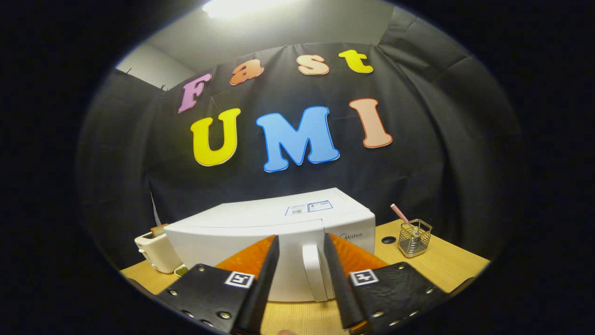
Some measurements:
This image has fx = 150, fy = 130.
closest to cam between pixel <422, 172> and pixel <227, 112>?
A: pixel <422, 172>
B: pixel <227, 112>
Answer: A
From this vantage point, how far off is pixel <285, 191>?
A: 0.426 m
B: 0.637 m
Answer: B
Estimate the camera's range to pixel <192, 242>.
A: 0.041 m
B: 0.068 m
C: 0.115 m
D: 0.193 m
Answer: D
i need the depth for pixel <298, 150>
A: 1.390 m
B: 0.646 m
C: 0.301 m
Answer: B
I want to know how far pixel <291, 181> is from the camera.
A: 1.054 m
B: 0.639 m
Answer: B
